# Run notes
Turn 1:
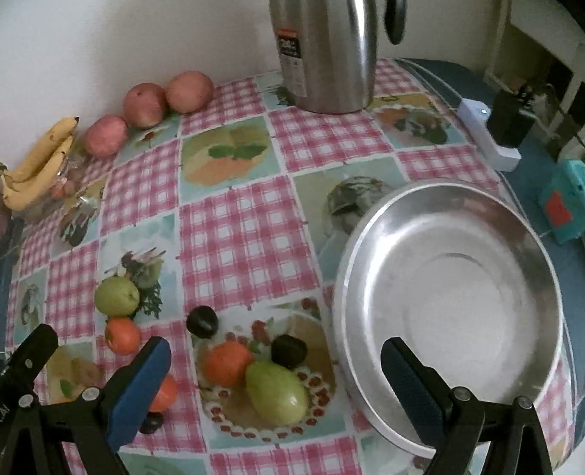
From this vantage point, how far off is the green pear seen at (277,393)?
147 millimetres
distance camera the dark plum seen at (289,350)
174 millimetres
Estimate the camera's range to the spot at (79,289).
237 millimetres
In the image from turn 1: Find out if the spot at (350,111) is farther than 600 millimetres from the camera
no
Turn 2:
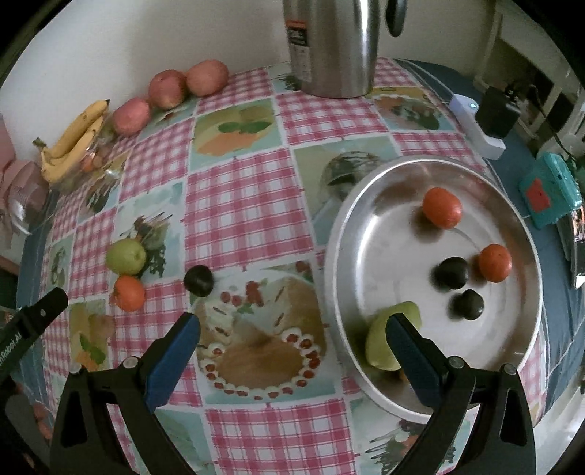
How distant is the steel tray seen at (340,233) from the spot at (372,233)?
43 millimetres
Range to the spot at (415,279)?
171 millimetres
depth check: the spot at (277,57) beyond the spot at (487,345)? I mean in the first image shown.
yes
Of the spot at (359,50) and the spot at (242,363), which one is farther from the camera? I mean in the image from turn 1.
the spot at (359,50)
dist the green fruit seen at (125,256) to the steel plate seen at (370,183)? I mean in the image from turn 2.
235 millimetres
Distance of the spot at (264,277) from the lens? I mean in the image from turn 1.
220 millimetres
